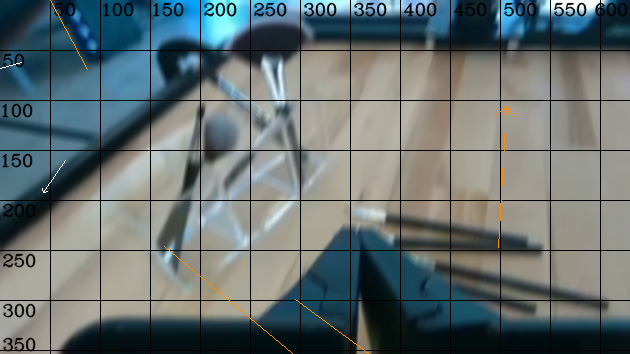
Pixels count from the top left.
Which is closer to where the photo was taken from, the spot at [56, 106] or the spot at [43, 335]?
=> the spot at [43, 335]
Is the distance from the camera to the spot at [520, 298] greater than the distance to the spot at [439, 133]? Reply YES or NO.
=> NO
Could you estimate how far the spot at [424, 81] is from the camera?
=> 18.1 inches
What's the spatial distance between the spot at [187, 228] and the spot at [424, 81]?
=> 12.8 inches
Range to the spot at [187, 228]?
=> 12.9 inches
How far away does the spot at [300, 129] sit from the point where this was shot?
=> 16.5 inches
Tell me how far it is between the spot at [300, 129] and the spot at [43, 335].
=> 11.4 inches
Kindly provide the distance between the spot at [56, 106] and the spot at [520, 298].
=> 122.6 inches
